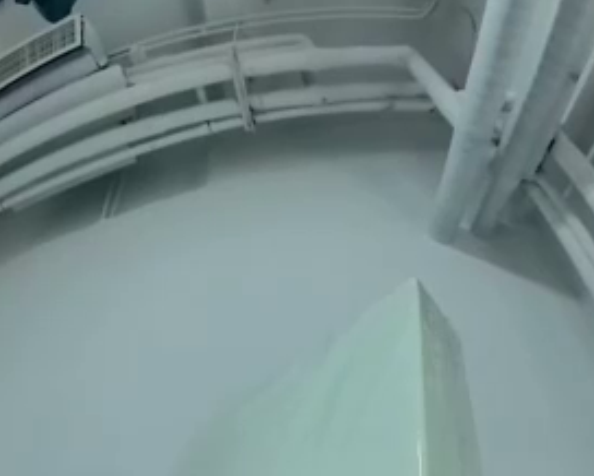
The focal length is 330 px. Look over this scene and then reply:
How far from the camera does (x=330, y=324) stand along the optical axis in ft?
3.700

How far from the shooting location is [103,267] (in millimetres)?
1492

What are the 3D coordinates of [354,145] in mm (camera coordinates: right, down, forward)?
(285, -490, 1761)

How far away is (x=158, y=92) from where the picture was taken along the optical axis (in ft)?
4.719

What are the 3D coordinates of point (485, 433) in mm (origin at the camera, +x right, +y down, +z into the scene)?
(583, 596, 790)

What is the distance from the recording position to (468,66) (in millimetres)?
1350

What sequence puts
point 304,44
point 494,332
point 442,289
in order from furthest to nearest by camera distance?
1. point 304,44
2. point 442,289
3. point 494,332

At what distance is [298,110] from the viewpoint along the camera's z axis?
1.557 meters

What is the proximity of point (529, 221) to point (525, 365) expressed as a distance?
0.728m

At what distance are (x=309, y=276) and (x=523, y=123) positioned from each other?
0.911 meters

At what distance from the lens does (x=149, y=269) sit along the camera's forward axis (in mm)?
1426

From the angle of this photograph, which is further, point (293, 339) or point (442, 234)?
point (442, 234)

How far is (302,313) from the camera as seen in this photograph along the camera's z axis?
1172mm

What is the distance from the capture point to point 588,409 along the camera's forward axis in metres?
0.748

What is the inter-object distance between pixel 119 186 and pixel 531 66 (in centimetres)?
192.3

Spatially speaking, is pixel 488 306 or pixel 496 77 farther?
pixel 488 306

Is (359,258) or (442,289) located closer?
(442,289)

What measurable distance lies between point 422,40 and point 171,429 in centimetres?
198.8

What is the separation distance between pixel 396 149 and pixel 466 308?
957 millimetres

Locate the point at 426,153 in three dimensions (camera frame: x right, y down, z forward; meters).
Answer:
(0.645, -0.461, 1.667)

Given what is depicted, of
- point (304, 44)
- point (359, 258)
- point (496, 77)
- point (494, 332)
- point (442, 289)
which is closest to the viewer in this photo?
point (496, 77)

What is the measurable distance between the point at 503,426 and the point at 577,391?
34.6cm

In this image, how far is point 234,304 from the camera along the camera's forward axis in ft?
4.071
